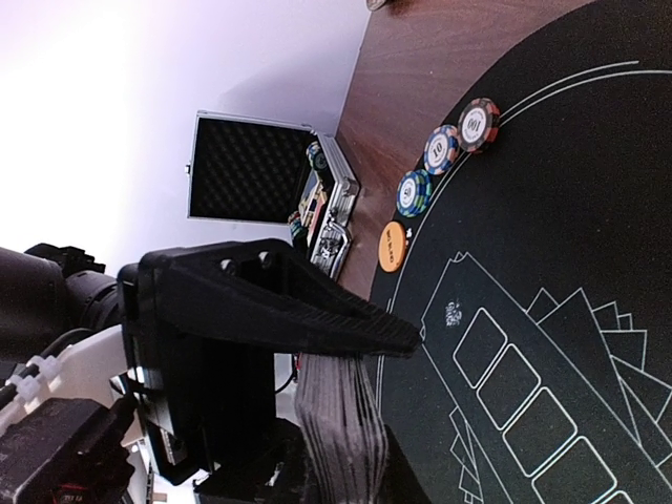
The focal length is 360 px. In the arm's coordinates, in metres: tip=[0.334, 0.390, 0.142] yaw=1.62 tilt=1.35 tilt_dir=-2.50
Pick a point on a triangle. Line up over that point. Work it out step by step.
Triangle: at (570, 326)
Going straight down, the gripper lands at: (586, 407)
Error right in the image ≈ 0.001 m
Error up in the image ≈ 0.042 m
Image right, in the arm's axes = (cos(yaw), sin(yaw)) = (cos(1.62), sin(1.62)) = (-0.049, 0.999)
Image up, in the arm's axes = (-sin(yaw), cos(yaw)) = (-0.999, -0.049)
Move = error right × image right + error up × image up = 0.001 × (-0.049, 0.999) + 0.042 × (-0.999, -0.049) = (-0.042, -0.001) m
Goal = tip + move = (0.334, 0.390) + (-0.042, -0.001) = (0.292, 0.389) m
Length of the move = √((-0.042)² + (-0.001)²) = 0.042 m
Lined up already (within 0.02 m)? 0.042 ≥ 0.02, so no
